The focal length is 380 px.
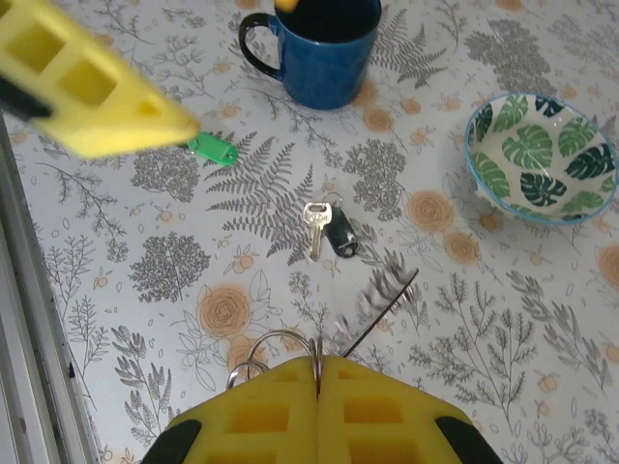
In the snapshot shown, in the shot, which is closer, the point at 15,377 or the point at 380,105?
the point at 15,377

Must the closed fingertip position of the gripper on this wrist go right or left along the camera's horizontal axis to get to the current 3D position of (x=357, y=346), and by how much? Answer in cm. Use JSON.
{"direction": "right", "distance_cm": 3.3}

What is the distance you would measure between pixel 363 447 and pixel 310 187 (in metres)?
0.290

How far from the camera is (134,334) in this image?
0.283m

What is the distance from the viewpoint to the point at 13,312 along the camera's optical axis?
28.7 cm

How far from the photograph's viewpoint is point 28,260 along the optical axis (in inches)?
12.07

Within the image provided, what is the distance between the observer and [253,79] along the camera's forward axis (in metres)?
0.385

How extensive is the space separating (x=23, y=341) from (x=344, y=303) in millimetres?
244

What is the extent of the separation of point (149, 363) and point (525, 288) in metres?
0.303

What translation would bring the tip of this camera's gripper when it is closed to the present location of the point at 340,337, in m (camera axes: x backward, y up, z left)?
(-0.196, -0.046, -0.021)

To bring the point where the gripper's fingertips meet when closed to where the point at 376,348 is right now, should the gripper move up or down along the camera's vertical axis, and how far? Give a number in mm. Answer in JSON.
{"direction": "down", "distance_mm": 53}

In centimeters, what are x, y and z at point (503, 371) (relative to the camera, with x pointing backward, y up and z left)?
(-28.4, -10.6, -14.5)

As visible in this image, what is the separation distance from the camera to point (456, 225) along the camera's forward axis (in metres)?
0.330

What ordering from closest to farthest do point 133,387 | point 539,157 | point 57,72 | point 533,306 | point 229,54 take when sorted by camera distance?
1. point 57,72
2. point 133,387
3. point 533,306
4. point 539,157
5. point 229,54

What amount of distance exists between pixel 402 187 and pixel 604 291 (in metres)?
0.188

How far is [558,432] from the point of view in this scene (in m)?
0.270

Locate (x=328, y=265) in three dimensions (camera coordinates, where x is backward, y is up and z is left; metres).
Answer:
(-0.311, -0.028, -0.013)

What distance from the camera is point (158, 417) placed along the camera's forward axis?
0.860 ft

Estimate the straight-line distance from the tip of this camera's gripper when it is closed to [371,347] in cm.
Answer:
20.6

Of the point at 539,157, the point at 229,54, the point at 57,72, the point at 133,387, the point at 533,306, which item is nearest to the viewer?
the point at 57,72

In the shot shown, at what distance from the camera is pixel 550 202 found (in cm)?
32.6

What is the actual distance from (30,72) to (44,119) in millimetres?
10

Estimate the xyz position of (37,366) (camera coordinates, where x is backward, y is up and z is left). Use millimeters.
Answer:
(-277, -100, 204)

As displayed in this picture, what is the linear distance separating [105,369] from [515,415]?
301 millimetres

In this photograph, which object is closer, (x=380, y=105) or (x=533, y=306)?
(x=533, y=306)

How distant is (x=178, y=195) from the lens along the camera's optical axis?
33.0cm

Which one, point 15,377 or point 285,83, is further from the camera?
point 285,83
